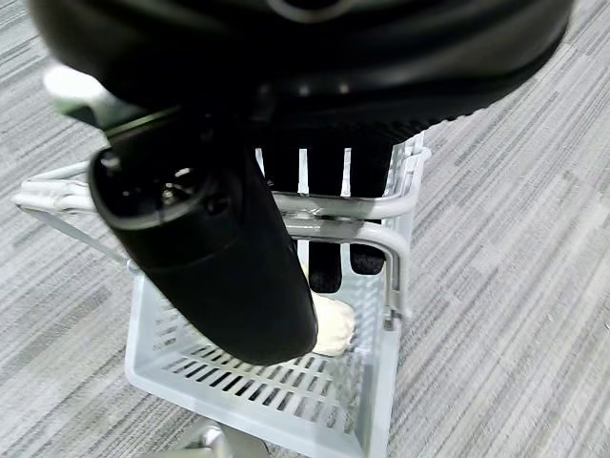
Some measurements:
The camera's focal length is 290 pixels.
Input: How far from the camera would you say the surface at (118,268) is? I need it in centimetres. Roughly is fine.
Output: 64 cm
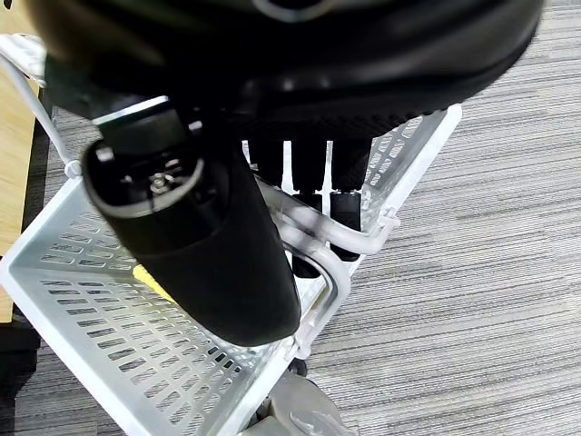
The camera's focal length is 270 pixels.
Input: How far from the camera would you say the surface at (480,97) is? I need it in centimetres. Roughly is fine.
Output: 74 cm
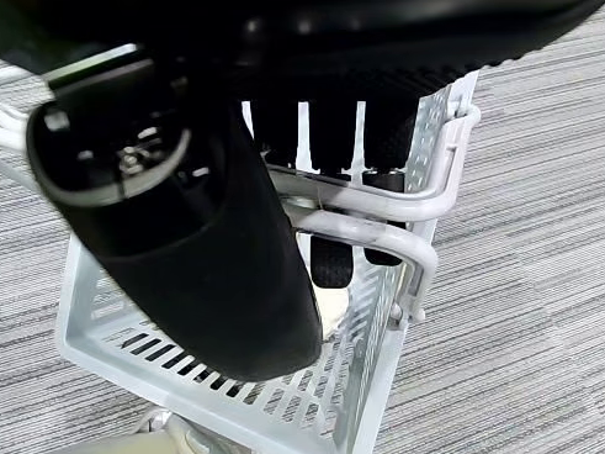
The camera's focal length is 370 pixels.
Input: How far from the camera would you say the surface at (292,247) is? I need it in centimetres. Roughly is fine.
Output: 8 cm
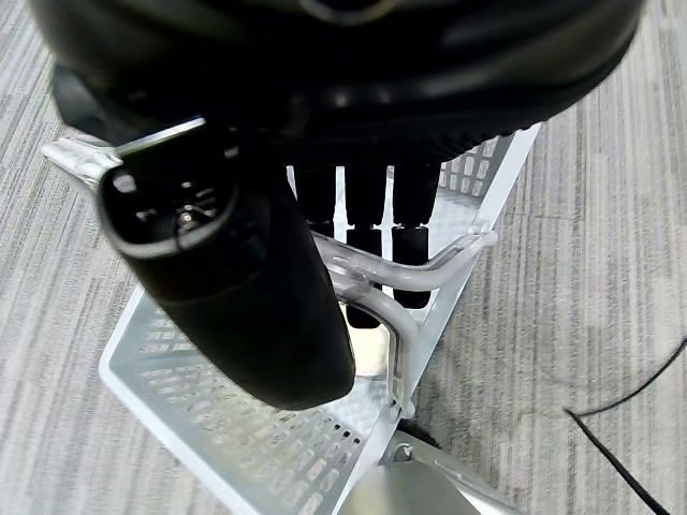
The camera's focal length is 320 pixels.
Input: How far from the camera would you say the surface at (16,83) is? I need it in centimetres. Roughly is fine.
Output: 95 cm
